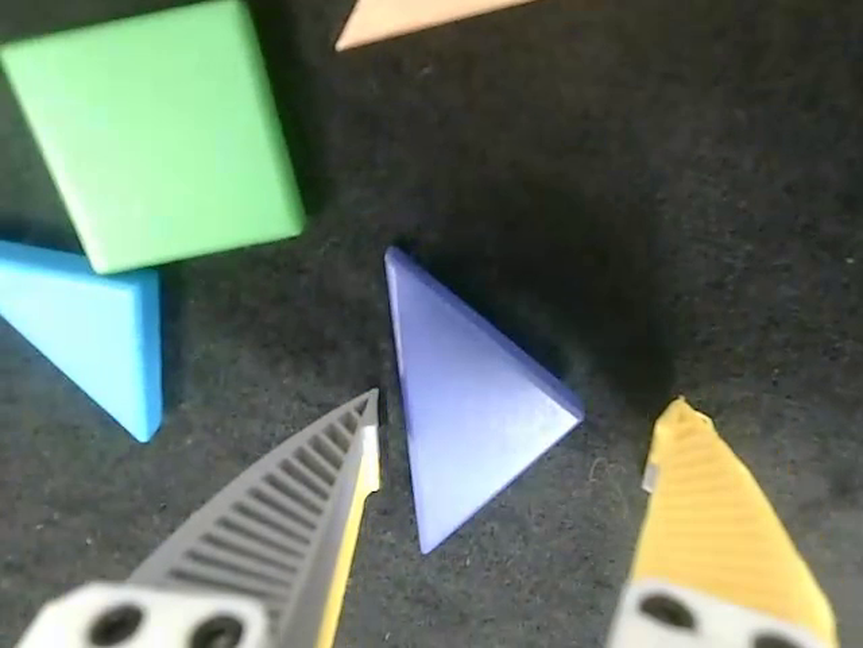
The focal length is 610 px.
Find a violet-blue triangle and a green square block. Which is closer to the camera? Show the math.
Violet-blue triangle: at (465, 397), depth: about 12.0 cm
Green square block: at (155, 128), depth: about 9.8 cm
Depths: 9.8 < 12.0
Closer: green square block
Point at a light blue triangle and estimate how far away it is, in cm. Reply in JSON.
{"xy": [88, 331], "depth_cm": 11.2}
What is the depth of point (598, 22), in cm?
10.1
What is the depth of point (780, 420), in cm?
13.5
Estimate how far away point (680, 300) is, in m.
0.122
